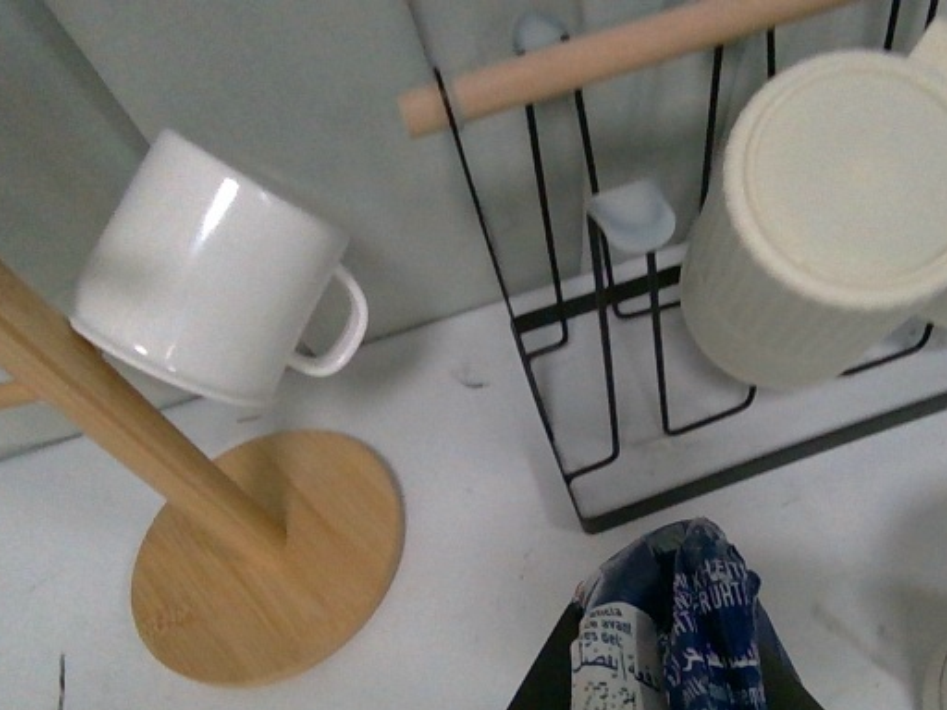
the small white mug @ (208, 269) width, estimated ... 90 millimeters
